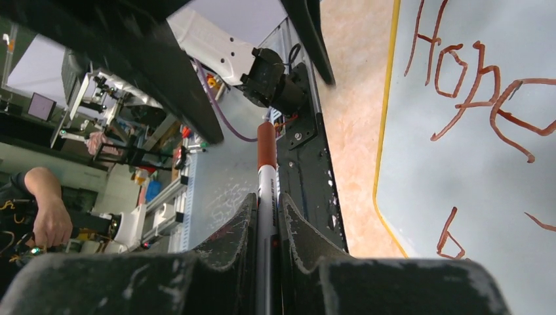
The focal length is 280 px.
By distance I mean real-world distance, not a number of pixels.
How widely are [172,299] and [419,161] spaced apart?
9.12 inches

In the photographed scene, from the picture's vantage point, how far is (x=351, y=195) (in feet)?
1.353

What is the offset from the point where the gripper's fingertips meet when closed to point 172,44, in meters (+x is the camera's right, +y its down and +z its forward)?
(-0.056, -0.086, 0.010)

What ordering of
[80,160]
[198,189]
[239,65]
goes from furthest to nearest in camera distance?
1. [80,160]
2. [198,189]
3. [239,65]

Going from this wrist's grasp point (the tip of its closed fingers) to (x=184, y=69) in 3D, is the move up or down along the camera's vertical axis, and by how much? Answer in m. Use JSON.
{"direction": "up", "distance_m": 0.071}

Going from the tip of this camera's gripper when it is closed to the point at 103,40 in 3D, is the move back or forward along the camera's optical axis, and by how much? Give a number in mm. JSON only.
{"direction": "back", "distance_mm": 35}

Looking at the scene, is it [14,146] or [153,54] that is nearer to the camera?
[153,54]

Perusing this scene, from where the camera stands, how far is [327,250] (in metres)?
0.077

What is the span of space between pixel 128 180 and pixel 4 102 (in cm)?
170.3

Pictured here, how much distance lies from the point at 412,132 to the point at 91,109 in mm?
3385

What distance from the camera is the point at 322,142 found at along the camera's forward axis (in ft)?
1.613

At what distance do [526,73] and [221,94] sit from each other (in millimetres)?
850

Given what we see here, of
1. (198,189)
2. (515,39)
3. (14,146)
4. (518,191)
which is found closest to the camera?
(515,39)

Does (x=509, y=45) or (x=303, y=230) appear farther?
(x=509, y=45)

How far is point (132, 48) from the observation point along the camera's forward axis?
0.126 m

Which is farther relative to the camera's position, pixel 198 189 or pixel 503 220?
pixel 198 189

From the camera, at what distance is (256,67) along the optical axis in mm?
473

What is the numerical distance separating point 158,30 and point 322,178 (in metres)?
0.356

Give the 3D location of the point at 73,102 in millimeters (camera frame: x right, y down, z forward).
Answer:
(-622, -174, 849)

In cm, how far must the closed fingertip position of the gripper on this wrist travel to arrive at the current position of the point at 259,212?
3.4

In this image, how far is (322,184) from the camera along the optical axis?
0.460 meters

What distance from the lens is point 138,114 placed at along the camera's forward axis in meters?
3.215

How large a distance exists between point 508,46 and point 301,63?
50.9cm

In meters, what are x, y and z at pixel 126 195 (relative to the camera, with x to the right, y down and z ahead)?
(-2.293, 0.547, 4.248)

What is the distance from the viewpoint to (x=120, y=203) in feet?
14.072

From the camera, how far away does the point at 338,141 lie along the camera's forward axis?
1.531 feet

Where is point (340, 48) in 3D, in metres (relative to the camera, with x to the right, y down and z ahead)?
(0.119, -0.211, 0.540)
